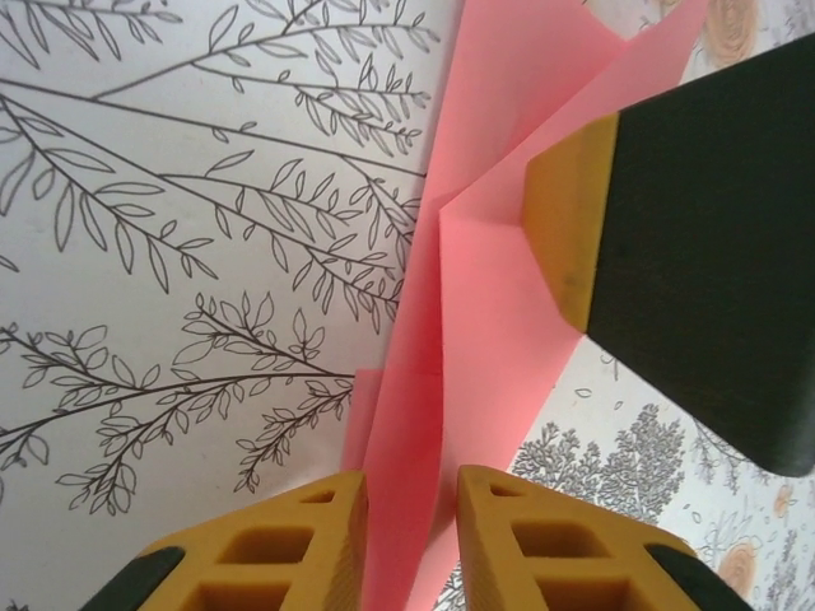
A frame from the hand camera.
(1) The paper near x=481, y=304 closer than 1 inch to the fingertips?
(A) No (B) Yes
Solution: (A) No
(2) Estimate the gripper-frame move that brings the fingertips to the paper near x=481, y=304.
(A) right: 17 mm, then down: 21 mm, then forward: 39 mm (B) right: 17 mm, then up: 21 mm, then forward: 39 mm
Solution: (B) right: 17 mm, then up: 21 mm, then forward: 39 mm
